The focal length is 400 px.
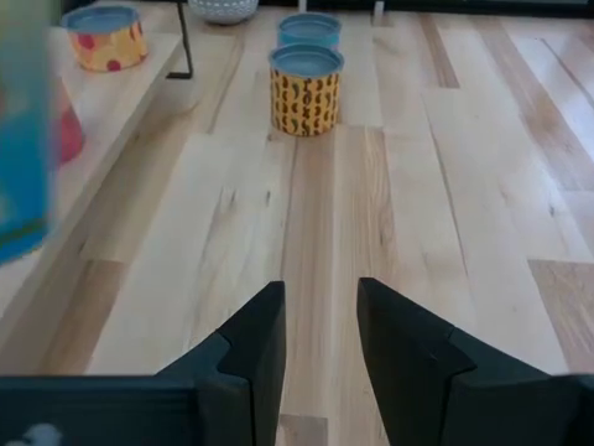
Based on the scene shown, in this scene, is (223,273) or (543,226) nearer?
(223,273)

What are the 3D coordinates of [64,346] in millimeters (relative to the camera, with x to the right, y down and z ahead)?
(-130, 69, 218)

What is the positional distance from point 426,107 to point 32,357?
1.248 feet

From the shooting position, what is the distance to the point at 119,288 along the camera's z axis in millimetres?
245

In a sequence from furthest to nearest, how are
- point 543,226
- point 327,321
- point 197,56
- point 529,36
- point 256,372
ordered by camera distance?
1. point 529,36
2. point 197,56
3. point 543,226
4. point 327,321
5. point 256,372

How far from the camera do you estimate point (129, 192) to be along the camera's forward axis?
30.4 centimetres

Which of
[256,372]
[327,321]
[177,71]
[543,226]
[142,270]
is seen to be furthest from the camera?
[177,71]

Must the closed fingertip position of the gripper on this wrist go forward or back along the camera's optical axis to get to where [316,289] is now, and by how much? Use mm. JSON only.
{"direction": "forward", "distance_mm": 141}

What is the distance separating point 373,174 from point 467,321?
0.139m

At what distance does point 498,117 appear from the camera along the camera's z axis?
392 mm

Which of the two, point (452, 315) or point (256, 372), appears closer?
point (256, 372)

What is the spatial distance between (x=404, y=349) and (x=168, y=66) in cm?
36.5

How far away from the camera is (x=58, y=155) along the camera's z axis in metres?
0.253

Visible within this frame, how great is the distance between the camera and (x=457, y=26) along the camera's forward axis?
540 mm

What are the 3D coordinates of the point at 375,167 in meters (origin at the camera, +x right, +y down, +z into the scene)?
(0.064, -0.045, 0.334)

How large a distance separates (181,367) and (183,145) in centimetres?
31.2

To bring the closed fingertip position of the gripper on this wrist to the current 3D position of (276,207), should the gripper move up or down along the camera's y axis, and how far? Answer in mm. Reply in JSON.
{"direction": "up", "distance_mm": 32}

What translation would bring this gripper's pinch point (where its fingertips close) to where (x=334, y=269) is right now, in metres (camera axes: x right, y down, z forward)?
(0.018, 0.010, 0.152)

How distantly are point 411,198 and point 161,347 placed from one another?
8.09 inches

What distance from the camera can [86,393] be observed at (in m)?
0.034

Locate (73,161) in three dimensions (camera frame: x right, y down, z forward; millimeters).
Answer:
(-148, -40, 259)

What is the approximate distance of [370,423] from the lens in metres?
0.198

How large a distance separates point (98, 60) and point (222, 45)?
0.621 ft

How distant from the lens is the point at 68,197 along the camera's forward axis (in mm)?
235

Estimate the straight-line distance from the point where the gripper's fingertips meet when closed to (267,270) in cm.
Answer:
15.2

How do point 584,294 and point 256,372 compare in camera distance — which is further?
point 584,294

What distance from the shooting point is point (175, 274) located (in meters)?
0.254
